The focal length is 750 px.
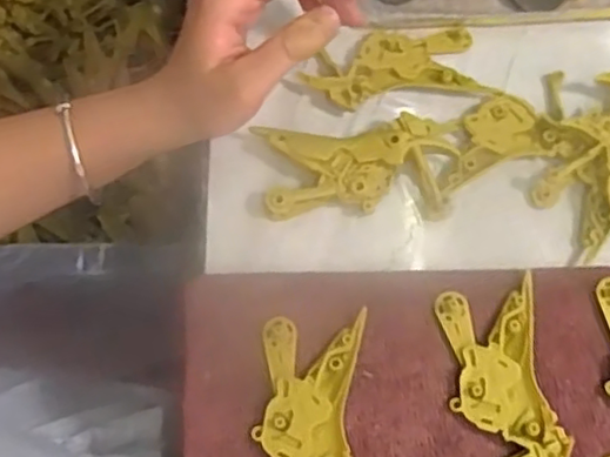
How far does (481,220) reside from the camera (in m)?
0.389

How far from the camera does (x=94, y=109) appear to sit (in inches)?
15.17

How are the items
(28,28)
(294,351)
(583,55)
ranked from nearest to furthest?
(294,351) → (583,55) → (28,28)

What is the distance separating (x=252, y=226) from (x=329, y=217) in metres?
0.041

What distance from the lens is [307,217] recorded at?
1.299ft

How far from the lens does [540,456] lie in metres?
0.343

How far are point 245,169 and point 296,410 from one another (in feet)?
0.418

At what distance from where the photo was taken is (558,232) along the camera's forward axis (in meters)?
0.386

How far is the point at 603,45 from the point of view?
0.420m

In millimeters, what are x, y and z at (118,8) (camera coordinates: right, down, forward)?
(-187, -224, 756)

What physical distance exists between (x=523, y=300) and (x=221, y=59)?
0.186m

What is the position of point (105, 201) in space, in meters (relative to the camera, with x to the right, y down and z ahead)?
(-0.168, -0.025, 0.653)

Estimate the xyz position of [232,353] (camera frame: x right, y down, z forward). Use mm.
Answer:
(-33, 58, 366)

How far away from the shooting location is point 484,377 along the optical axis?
0.354 metres

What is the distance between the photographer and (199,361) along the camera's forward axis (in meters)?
0.365

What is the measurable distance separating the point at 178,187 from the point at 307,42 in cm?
33.5

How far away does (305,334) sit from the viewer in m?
0.369

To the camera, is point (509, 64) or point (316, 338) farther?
point (509, 64)

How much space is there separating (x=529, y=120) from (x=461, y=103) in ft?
0.130

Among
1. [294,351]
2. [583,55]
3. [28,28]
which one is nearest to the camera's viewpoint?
[294,351]

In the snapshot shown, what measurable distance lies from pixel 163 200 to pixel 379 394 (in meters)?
0.347
